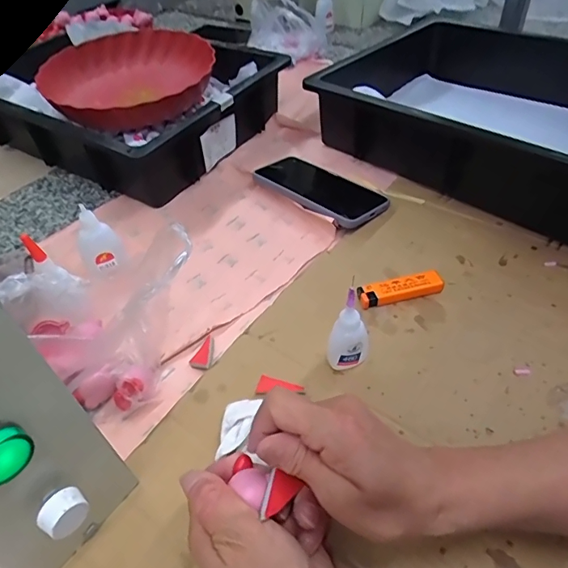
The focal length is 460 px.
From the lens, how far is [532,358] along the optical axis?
396 mm

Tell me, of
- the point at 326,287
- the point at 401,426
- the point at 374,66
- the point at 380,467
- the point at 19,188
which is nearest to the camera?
the point at 380,467

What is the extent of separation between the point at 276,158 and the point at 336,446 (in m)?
0.477

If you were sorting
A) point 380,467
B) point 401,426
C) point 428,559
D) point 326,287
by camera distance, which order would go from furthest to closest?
point 326,287 > point 401,426 > point 428,559 > point 380,467

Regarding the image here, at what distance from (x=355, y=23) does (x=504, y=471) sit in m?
0.994

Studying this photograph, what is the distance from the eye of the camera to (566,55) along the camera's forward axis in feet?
2.149

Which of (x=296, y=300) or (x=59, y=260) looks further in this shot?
(x=59, y=260)

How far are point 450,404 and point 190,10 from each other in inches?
47.28

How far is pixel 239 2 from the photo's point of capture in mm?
1034

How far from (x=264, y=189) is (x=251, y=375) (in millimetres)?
284

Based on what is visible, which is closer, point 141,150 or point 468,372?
point 468,372

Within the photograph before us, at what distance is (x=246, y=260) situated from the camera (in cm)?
50.4

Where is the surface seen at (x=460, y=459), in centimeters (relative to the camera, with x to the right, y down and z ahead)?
(10.7, 10.7, 28.1)

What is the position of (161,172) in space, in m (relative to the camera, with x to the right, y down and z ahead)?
(-0.155, -0.141, 0.574)

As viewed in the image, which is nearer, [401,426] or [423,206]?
[401,426]

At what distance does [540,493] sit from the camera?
26.7 cm

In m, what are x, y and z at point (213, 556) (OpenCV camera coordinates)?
(-0.038, 0.147, 0.244)

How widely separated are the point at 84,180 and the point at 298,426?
20.99 inches

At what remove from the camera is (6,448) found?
0.207m

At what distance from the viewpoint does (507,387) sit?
0.379 meters

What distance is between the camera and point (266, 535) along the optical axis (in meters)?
0.246

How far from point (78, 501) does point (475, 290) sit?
15.04 inches

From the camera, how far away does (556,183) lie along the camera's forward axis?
1.468ft
